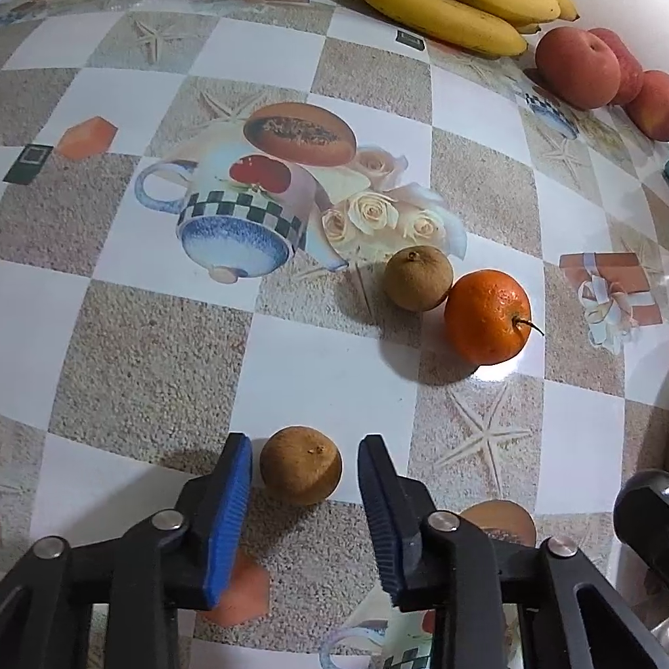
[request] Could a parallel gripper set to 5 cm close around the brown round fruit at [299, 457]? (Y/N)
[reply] Y
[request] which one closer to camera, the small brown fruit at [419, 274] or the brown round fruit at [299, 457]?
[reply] brown round fruit
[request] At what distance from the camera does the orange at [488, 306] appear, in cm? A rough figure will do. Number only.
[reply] 13
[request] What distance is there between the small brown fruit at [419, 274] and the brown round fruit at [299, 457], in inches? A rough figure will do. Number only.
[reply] 3
